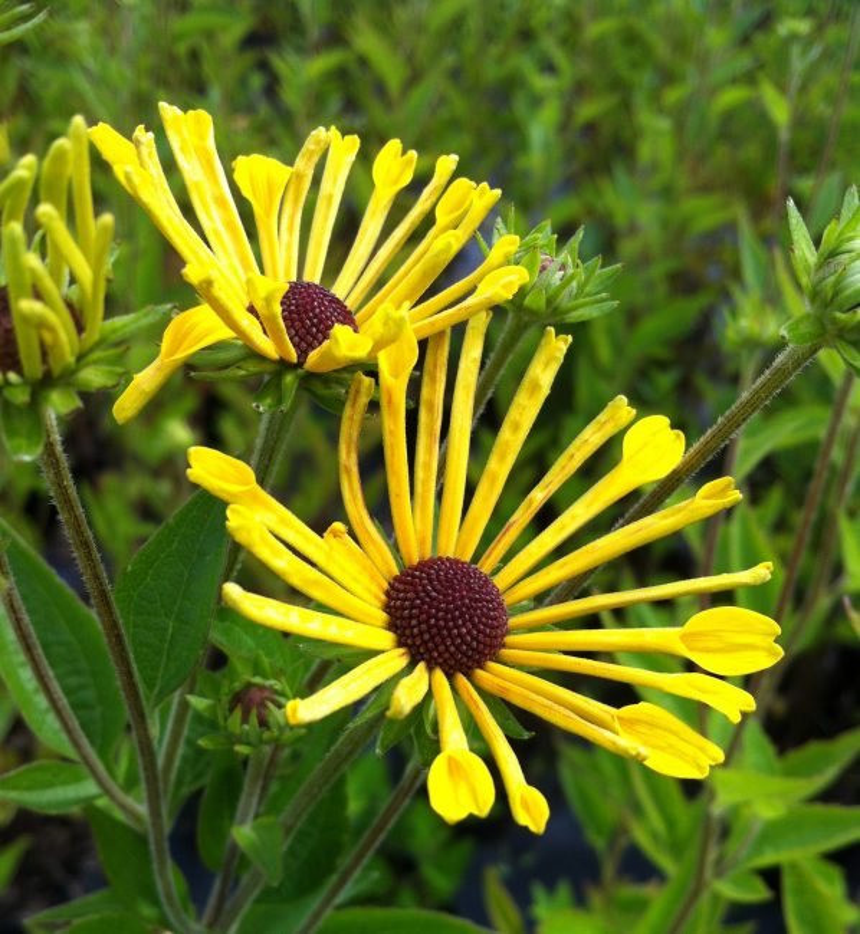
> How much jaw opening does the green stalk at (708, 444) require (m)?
0.003
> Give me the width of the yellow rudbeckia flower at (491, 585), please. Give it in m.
0.073
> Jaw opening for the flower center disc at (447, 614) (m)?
0.015
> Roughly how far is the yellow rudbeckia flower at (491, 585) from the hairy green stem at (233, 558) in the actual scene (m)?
0.033
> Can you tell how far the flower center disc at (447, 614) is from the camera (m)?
0.194
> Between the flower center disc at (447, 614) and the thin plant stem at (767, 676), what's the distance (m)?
0.127
